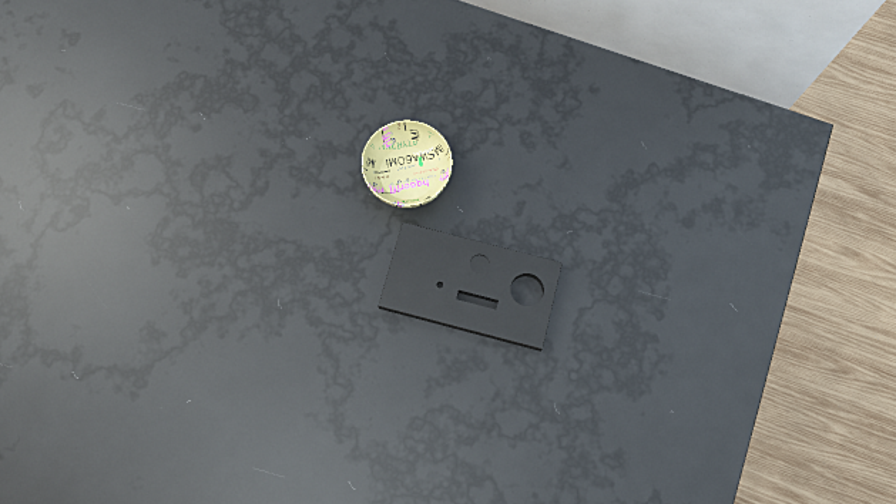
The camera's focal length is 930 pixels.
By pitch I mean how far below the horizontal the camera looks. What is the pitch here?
76 degrees

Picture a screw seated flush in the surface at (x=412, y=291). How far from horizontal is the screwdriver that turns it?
90 degrees

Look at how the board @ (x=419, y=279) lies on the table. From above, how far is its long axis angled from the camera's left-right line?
15 degrees

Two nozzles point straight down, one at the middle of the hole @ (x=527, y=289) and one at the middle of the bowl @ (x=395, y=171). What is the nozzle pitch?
20.0 cm

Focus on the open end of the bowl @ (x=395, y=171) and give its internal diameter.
10.3 cm

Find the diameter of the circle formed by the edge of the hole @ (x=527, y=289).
3.8 cm

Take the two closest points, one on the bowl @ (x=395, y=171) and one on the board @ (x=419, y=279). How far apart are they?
1.7 cm

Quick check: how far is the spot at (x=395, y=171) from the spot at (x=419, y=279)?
14.0 cm

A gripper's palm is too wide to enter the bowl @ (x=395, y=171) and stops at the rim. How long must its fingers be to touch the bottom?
3.7 cm

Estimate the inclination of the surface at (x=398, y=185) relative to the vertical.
90 degrees

